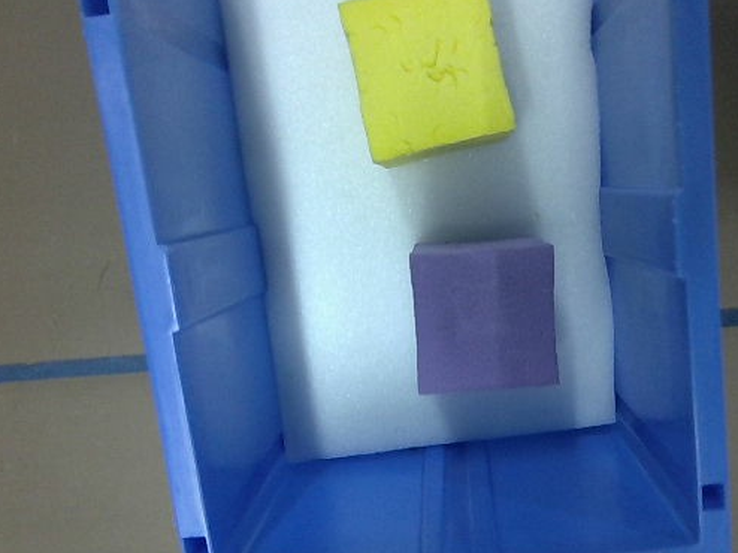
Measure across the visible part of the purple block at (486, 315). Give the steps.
True span ≈ 5.3 cm
Edges: (416, 320), (554, 312)
Apparent span = √((554 − 416)² + (320 − 312)²) = 138 px
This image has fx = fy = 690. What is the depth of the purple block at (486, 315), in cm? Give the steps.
Distance = focal length × true span / apparent span = 690 × 5.3 / 138 = 26.5 cm
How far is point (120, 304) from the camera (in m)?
0.307
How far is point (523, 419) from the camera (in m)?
0.316
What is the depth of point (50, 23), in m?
0.274
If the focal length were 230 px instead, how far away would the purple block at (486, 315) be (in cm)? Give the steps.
Distance = focal length × true span / apparent span = 230 × 5.3 / 138 = 8.8 cm
